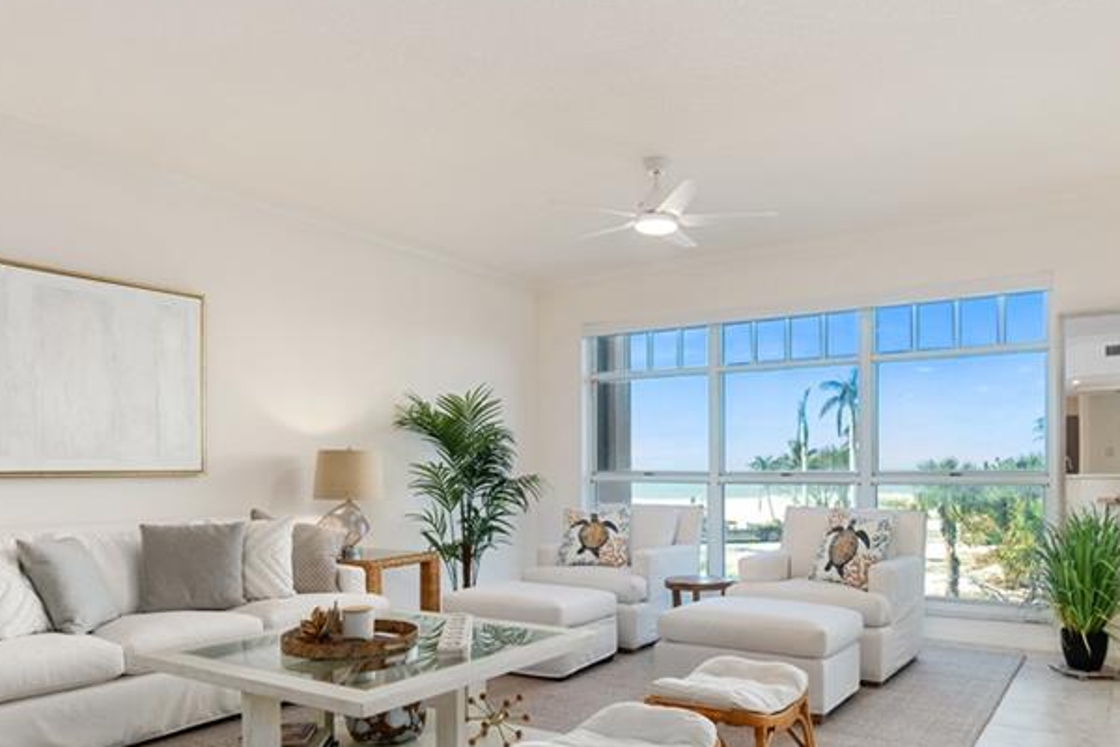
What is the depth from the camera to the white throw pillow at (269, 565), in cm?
423.4
